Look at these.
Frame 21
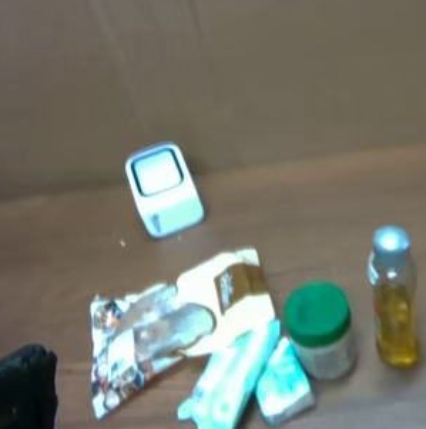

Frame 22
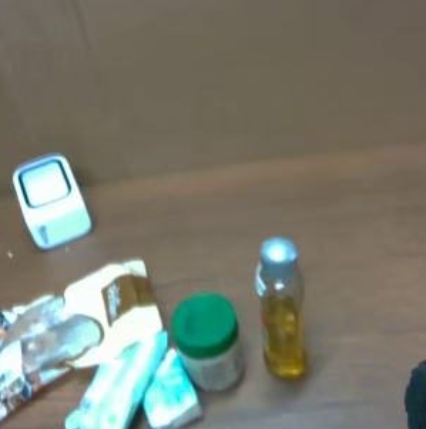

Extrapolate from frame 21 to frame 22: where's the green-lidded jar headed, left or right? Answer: left
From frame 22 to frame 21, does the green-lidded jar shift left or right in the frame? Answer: right
